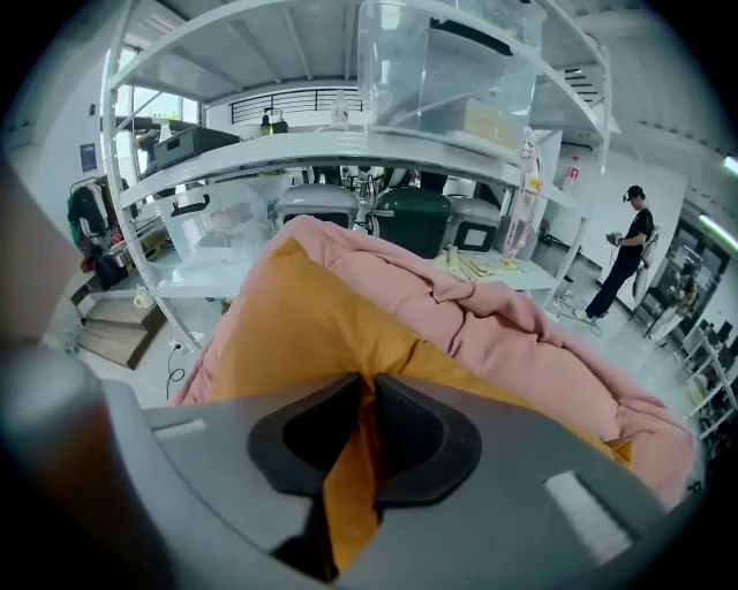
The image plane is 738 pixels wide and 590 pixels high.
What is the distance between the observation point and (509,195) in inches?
36.97

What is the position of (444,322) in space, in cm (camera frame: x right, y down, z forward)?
(6.6, 3.1, 14.6)

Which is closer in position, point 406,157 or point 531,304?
point 531,304

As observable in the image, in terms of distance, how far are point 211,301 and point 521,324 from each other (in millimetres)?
1453

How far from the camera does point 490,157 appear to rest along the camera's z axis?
31.6 centimetres

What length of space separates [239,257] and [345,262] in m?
0.574

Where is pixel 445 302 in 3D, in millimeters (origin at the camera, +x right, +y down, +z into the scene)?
(72, 15, 158)

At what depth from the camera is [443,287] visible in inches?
6.50

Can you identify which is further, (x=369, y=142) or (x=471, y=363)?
(x=369, y=142)

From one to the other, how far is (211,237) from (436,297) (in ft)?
2.594

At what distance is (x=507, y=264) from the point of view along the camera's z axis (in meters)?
0.699

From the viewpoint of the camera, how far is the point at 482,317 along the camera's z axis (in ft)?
0.481

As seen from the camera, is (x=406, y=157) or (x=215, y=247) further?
(x=215, y=247)

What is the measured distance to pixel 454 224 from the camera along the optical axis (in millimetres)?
707

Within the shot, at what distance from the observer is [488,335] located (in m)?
0.130

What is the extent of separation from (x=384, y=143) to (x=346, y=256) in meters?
0.284

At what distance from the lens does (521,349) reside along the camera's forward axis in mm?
112

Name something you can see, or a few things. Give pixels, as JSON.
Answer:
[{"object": "cushion", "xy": [301, 335]}]
